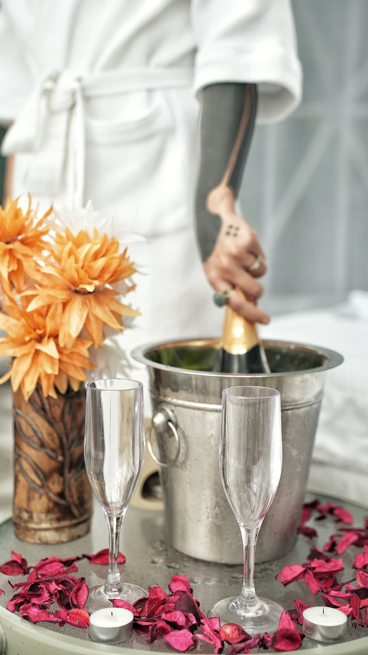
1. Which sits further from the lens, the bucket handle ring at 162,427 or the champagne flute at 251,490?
The bucket handle ring.
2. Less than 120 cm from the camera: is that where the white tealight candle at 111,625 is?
Yes.
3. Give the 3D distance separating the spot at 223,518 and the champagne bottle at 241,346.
19.8 cm.
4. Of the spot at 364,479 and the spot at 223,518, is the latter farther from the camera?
No.
